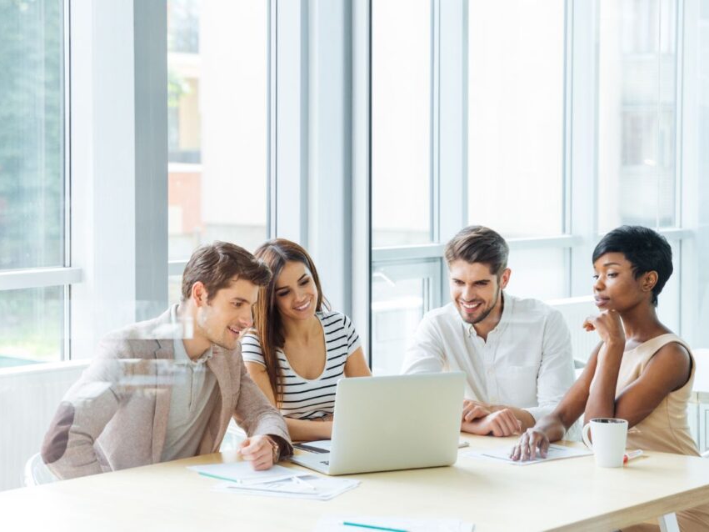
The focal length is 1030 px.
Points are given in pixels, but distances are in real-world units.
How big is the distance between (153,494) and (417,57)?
2880 mm

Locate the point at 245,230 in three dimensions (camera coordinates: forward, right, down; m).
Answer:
(4.23, -0.45, -0.15)

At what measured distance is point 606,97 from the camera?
3.82 metres

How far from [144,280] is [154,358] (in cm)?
105

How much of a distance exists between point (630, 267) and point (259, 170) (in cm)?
187

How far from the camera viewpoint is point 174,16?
12.2ft

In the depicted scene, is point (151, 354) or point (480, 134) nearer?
point (151, 354)

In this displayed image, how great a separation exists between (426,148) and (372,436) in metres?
2.45

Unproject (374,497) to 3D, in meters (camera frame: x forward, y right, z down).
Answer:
(2.16, 0.04, 0.48)

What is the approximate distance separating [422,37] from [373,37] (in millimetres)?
218

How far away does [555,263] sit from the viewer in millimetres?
4082

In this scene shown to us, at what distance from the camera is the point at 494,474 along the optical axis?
93.4 inches

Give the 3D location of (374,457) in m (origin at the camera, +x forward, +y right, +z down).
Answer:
(2.38, 0.05, 0.44)

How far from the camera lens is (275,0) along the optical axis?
443 cm

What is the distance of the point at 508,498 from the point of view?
216 cm

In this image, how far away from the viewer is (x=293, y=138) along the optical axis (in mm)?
4479

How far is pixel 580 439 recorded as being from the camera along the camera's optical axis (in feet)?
11.0

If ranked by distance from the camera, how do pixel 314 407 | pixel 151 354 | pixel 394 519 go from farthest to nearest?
pixel 314 407, pixel 151 354, pixel 394 519

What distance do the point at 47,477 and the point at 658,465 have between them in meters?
1.51

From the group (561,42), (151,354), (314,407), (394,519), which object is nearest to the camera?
(394,519)

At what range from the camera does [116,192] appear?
3.51m

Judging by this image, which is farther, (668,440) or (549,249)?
(549,249)
